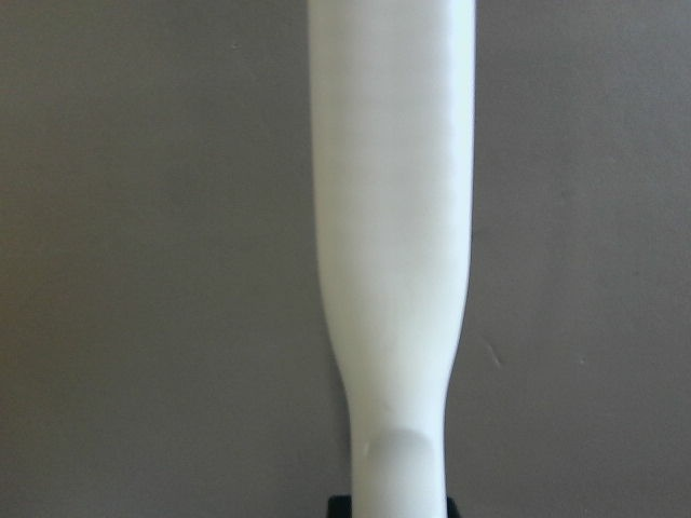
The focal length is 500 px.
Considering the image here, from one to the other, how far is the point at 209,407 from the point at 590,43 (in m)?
0.280

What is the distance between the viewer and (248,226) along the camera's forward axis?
27.2 cm

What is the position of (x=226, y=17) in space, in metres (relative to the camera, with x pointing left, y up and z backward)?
(0.061, 0.122, -0.253)

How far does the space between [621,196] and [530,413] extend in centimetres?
12.6

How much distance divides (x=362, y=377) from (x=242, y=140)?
175 mm

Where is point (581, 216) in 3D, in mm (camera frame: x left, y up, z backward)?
(-120, 21, -256)

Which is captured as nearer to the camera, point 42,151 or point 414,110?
point 414,110

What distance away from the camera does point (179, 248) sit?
10.92 inches

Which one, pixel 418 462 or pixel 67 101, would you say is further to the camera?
pixel 67 101

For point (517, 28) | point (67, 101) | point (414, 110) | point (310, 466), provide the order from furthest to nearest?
point (310, 466) > point (67, 101) > point (517, 28) > point (414, 110)

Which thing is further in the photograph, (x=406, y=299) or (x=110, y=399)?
(x=110, y=399)

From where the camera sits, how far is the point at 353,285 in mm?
125

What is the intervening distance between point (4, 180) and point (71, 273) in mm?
63

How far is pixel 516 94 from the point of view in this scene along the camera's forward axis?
0.813 ft

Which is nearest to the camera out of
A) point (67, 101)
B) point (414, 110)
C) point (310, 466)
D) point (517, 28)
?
point (414, 110)

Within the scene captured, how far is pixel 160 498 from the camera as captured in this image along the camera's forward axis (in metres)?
0.308

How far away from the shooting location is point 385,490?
12.5cm

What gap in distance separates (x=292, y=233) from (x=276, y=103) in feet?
0.225

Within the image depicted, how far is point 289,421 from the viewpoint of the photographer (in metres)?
0.291

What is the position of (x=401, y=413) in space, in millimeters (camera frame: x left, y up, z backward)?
(-14, -39, -125)

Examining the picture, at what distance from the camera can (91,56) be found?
0.262m

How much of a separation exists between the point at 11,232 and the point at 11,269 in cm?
2.2

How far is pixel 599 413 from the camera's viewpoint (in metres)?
0.274
